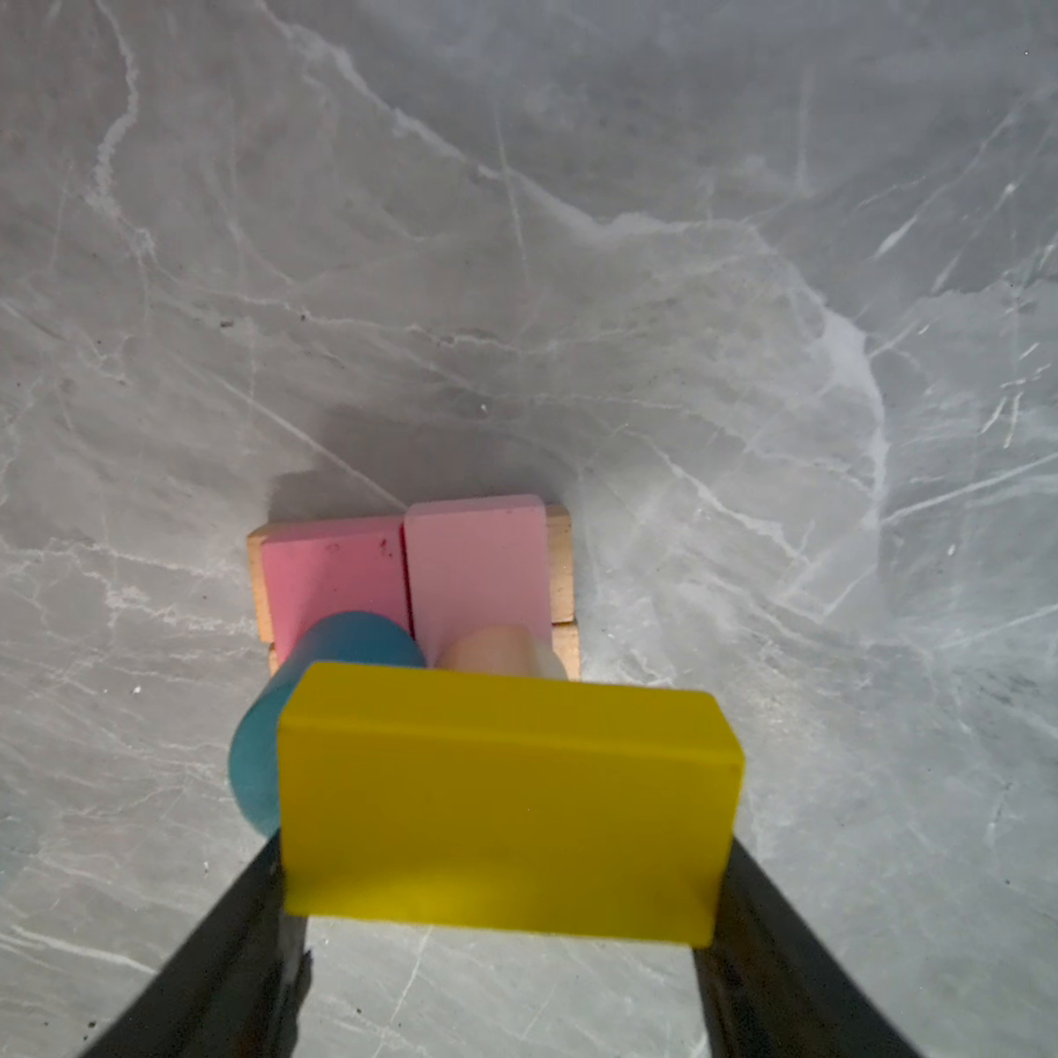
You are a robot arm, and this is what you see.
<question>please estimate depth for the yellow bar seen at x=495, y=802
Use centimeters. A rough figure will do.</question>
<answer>Approximately 8cm</answer>
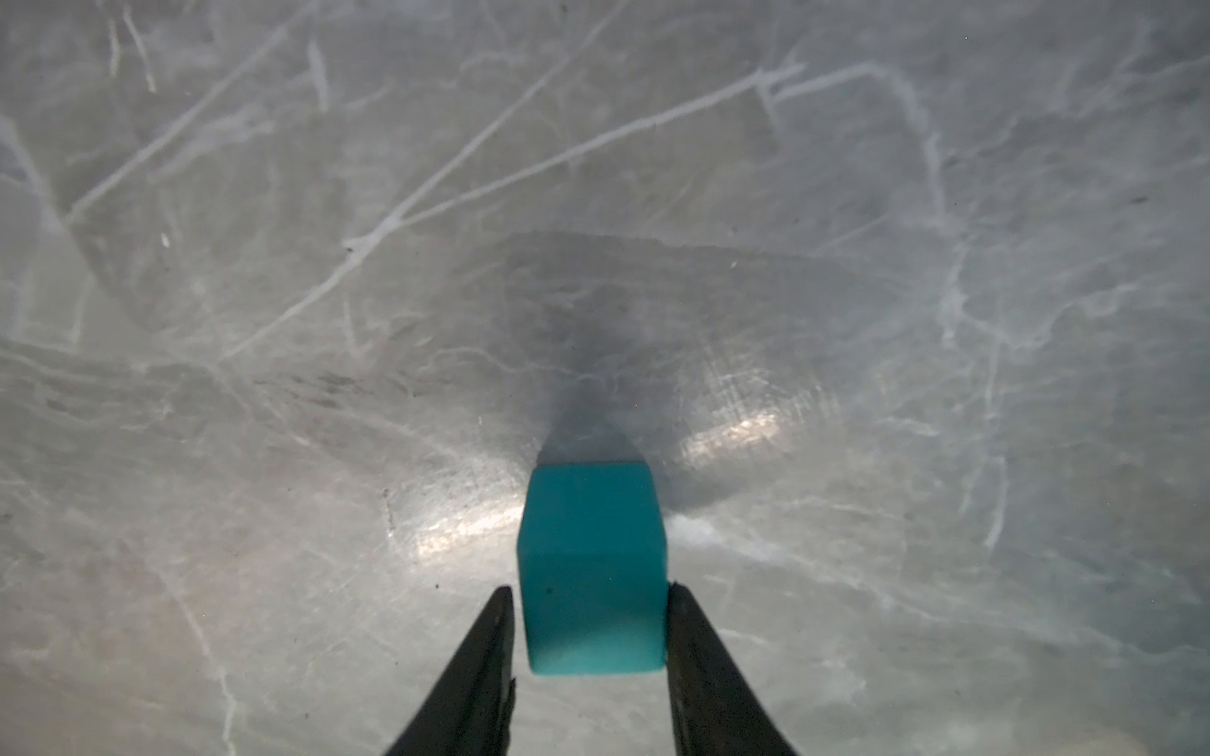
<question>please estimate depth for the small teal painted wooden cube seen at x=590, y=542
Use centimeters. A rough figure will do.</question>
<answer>Approximately 8cm</answer>
